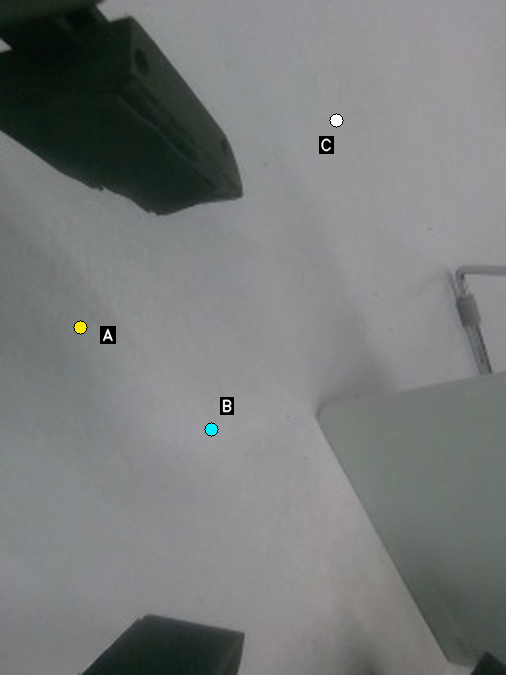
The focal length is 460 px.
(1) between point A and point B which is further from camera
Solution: point B
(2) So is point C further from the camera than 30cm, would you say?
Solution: no
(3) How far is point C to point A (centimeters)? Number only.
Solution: 15.0
